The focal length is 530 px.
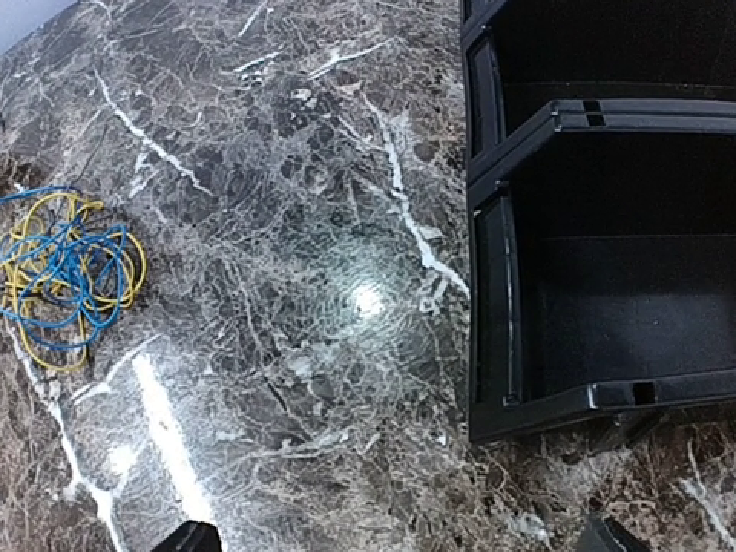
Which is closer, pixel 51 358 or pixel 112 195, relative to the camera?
pixel 51 358

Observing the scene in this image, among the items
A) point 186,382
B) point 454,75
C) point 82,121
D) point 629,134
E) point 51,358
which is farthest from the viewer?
point 82,121

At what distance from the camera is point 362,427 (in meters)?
0.23

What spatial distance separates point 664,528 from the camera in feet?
0.59

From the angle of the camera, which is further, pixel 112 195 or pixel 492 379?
pixel 112 195

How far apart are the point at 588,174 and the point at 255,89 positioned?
0.854ft

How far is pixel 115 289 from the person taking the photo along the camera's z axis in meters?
0.30

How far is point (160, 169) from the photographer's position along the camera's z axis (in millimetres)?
353

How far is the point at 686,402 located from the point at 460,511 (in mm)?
109

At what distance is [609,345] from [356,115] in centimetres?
21.3

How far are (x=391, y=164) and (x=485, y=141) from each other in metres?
0.07

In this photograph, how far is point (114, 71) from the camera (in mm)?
449

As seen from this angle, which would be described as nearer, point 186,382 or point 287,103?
point 186,382

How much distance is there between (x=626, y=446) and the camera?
0.655 ft

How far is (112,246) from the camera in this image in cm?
32.1

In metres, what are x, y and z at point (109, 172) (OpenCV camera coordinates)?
(-0.199, -0.080, 0.367)

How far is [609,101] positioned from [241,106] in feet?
0.87

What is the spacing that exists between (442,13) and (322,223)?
21.3 centimetres

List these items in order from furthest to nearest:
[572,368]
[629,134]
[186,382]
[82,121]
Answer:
[82,121], [186,382], [572,368], [629,134]

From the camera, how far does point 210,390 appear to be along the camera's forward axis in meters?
0.26

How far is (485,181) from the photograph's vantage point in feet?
0.76

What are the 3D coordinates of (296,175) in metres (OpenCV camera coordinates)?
(-0.044, -0.062, 0.318)

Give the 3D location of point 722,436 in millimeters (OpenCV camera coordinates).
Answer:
(158, 72, 190)
